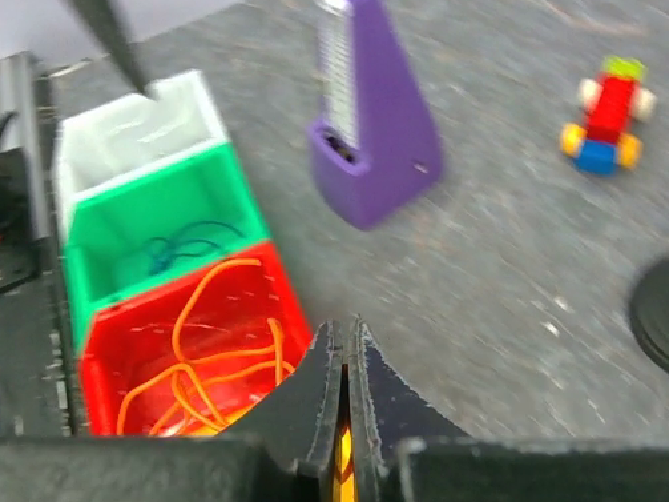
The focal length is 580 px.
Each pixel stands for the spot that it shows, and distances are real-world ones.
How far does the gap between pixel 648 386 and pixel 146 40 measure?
708 mm

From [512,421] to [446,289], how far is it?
4.75 inches

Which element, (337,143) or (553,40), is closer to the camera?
(337,143)

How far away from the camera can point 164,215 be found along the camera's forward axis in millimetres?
534

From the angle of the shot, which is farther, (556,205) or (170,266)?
(170,266)

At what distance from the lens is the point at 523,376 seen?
0.424 meters

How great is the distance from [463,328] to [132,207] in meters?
0.305

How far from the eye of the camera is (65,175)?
1.901 ft

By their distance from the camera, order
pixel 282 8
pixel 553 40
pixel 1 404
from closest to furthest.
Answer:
pixel 1 404, pixel 553 40, pixel 282 8

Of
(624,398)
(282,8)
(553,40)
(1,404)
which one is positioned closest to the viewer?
(624,398)

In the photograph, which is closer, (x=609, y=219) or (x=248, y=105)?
(x=609, y=219)

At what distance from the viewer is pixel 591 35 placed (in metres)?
0.628

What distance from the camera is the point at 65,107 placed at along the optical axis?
2.372ft

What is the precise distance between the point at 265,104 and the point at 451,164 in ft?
0.757

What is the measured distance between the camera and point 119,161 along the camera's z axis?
60.2cm

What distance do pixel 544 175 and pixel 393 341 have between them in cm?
21.7

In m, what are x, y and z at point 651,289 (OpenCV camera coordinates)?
(0.242, 0.029, 0.429)

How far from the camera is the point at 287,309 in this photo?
0.404 meters

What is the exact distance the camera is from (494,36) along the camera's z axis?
0.655m

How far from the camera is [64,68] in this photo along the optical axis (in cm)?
81.0

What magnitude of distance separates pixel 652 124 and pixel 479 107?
165 millimetres

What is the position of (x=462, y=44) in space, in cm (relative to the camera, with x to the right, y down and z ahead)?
(14.6, -23.5, 65.6)

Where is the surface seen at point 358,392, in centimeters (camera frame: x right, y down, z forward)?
(0.4, 2.4, 9.6)
